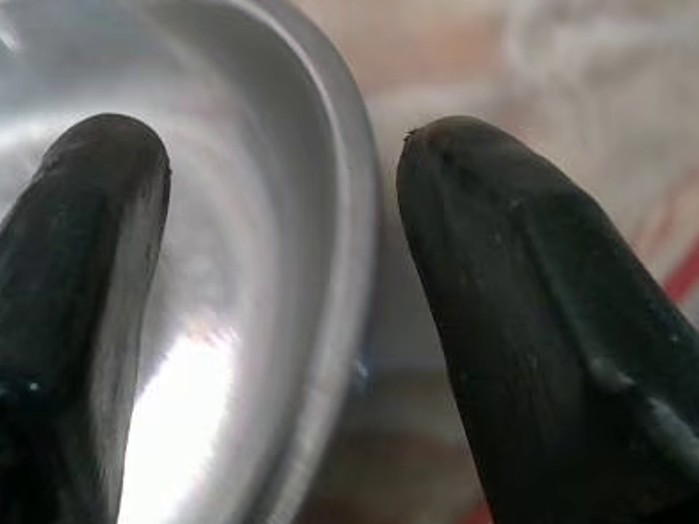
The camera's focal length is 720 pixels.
**Question:** From this vantage point, how far off is the spot at pixel (40, 47)?
(1) 85.4 centimetres
(2) 17.6 centimetres
(3) 50.4 centimetres
(4) 29.8 centimetres
**Answer:** 2

**Question:** Which one is deeper in the image, the spot at pixel (109, 523) or the spot at pixel (225, 273)?
(1) the spot at pixel (225, 273)
(2) the spot at pixel (109, 523)
**Answer:** 1

**Question:** does the spot at pixel (209, 207) exceed 9.5 centimetres in distance from the camera
(1) Yes
(2) No
**Answer:** 1

**Question:** Depth of the spot at pixel (621, 184) from the viewer?
(1) 14.4 centimetres
(2) 7.5 centimetres
**Answer:** 1

**Question:** Which is the far one, the spot at pixel (0, 157) or the spot at pixel (227, 43)?
(1) the spot at pixel (227, 43)
(2) the spot at pixel (0, 157)
**Answer:** 2

**Question:** Say how far the spot at pixel (227, 43) is from the spot at pixel (109, 523).
(1) 11.2 centimetres
(2) 5.6 centimetres
(3) 2.8 centimetres
**Answer:** 1

